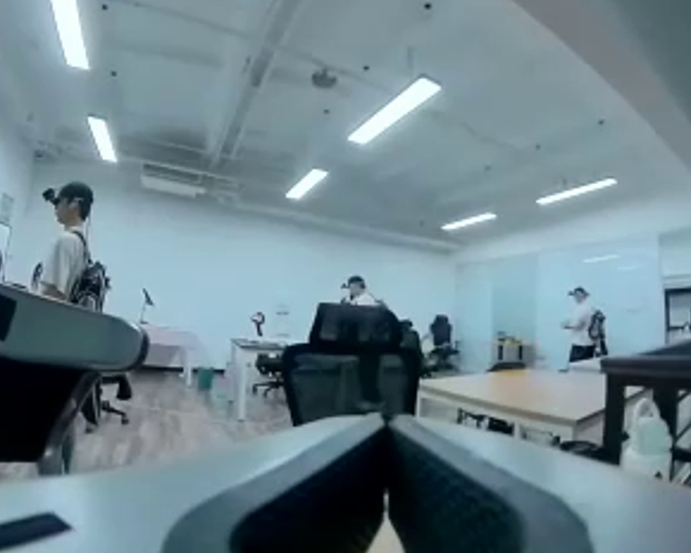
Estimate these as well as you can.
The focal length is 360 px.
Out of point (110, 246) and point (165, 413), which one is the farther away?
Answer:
Point (110, 246)
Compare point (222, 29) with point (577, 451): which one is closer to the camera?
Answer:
Point (577, 451)
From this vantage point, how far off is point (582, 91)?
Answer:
10.2ft
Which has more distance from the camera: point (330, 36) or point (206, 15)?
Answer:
Point (330, 36)
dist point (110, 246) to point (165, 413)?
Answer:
8.8ft
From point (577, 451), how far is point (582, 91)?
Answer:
13.3ft
